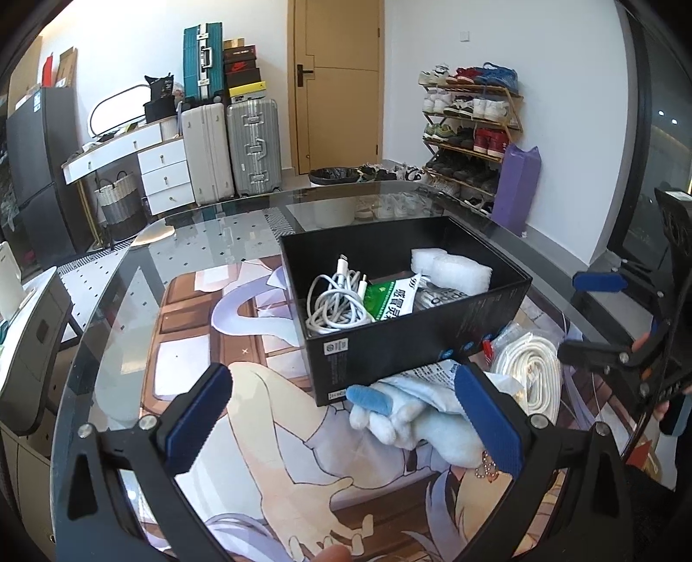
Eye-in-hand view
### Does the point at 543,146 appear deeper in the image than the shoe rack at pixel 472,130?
no

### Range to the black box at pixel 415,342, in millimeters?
About 161 millimeters.

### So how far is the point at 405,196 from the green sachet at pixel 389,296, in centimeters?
Roughly 41.3 centimeters in a straight line.

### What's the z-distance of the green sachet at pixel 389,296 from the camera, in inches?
About 8.7 inches.

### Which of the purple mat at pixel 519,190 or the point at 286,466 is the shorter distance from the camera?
The point at 286,466, I think.

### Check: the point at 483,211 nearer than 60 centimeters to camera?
no

